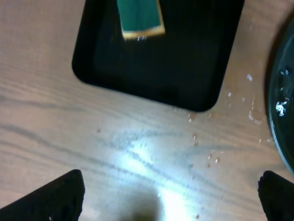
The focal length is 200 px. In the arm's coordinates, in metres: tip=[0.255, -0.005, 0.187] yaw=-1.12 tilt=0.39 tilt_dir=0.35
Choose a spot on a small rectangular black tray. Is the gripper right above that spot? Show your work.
Small rectangular black tray: pixel (158, 67)
Where the gripper would land: (164, 125)
Offset right in the picture ≈ -0.010 m
Offset up in the picture ≈ 0.083 m
Picture right, in the arm's axes = (cos(yaw), sin(yaw)) = (cos(-1.12), sin(-1.12)) = (0.436, -0.900)
Picture up, in the arm's axes = (-sin(yaw), cos(yaw)) = (0.900, 0.436)
Move = offset right × picture right + offset up × picture up = -0.010 × (0.436, -0.900) + 0.083 × (0.900, 0.436) = (0.070, 0.045) m
Target = tip + move = (0.255, -0.005) + (0.070, 0.045) = (0.325, 0.040) m
Distance to move = √(0.070² + 0.045²) = 0.083 m
Lined up (within 0.02 m)? 0.083 ≥ 0.02, so no
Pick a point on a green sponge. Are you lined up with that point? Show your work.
Green sponge: pixel (139, 17)
Where the gripper would land: (164, 125)
Offset right in the picture ≈ -0.034 m
Offset up in the picture ≈ 0.142 m
Picture right, in the arm's axes = (cos(yaw), sin(yaw)) = (cos(-1.12), sin(-1.12)) = (0.436, -0.900)
Picture up, in the arm's axes = (-sin(yaw), cos(yaw)) = (0.900, 0.436)
Move = offset right × picture right + offset up × picture up = -0.034 × (0.436, -0.900) + 0.142 × (0.900, 0.436) = (0.113, 0.093) m
Target = tip + move = (0.255, -0.005) + (0.113, 0.093) = (0.368, 0.088) m
Distance to move = √(0.113² + 0.093²) = 0.146 m
Lined up (within 0.02 m)? 0.146 ≥ 0.02, so no
